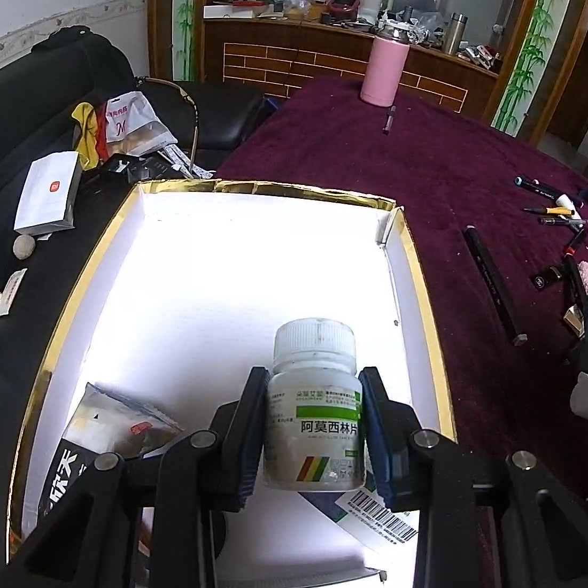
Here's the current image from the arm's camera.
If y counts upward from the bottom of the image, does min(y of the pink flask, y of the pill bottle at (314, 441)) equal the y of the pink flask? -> no
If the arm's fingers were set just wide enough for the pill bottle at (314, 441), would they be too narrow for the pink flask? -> yes
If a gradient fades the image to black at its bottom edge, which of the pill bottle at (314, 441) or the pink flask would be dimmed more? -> the pill bottle
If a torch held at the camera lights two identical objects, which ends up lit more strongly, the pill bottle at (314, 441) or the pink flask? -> the pill bottle
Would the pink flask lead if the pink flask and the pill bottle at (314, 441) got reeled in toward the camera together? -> no
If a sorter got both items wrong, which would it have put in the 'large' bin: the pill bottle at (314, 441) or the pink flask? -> the pill bottle
